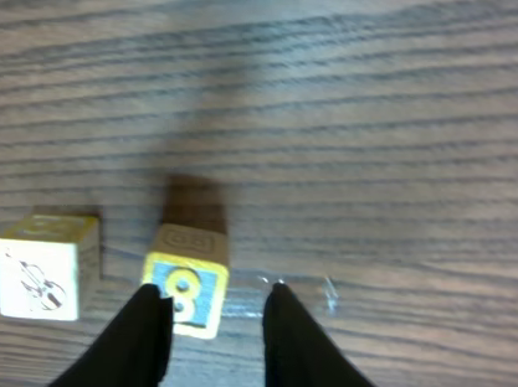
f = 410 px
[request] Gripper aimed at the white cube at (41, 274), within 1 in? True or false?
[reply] false
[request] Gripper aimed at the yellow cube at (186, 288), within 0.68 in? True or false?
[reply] false
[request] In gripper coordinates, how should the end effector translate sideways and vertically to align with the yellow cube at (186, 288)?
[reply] 0.2 in left, then 1.2 in down
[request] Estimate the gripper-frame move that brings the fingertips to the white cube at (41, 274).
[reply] 2.2 in left, then 1.0 in down, then 1.6 in forward
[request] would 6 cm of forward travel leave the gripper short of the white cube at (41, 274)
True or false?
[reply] false
